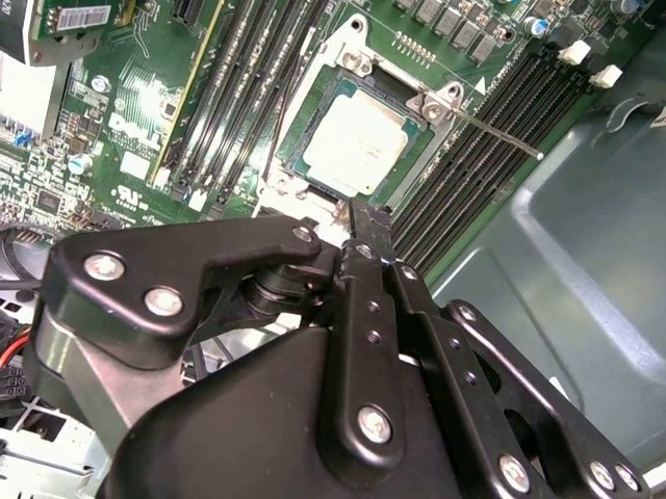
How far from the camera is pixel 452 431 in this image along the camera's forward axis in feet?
0.247

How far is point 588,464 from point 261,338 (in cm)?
24.5

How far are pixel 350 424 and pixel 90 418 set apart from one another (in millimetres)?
43

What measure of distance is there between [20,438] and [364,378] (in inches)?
9.41

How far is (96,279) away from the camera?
0.216 feet

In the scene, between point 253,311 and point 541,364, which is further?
point 541,364

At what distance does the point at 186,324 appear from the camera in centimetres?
6.9

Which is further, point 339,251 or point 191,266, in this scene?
point 339,251

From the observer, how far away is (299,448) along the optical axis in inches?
2.41

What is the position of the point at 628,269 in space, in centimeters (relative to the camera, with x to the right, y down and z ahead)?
(11.2, 0.8, 15.4)

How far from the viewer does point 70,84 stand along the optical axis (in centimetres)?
19.6

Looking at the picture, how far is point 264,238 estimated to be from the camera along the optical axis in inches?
4.05

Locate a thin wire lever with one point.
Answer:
(500, 134)

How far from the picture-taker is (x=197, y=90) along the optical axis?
181 millimetres

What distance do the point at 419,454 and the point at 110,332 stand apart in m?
0.055

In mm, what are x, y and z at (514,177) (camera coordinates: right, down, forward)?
(99, -38, 222)

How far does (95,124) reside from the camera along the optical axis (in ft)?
0.671

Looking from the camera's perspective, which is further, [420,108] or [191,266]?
[420,108]
